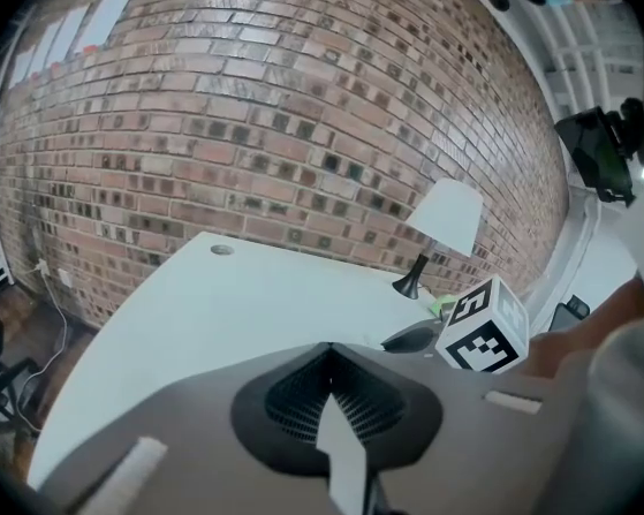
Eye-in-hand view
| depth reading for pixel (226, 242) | 44.2 cm |
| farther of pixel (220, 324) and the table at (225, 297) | the table at (225, 297) |
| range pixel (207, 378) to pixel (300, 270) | 39.3 cm |
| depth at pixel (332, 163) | 45.8 cm |
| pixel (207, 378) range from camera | 5.4 cm |
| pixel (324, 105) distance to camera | 38.2 cm |
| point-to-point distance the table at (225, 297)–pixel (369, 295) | 33.4 cm |
